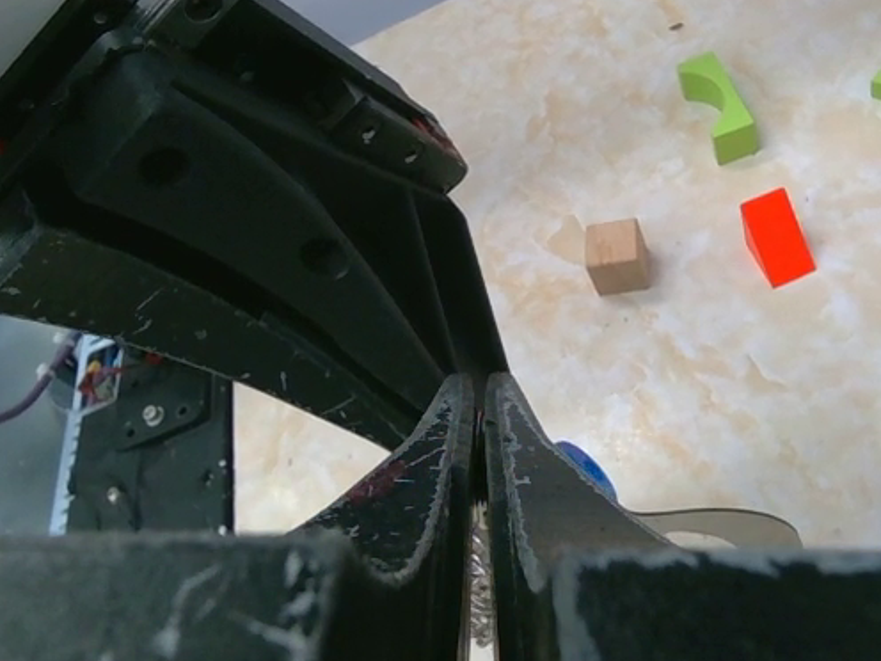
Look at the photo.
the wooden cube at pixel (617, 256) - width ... 0.03 meters
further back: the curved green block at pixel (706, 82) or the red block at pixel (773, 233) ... the curved green block
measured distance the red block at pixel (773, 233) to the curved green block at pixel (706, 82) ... 0.13 meters
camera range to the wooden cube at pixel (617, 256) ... 0.42 meters
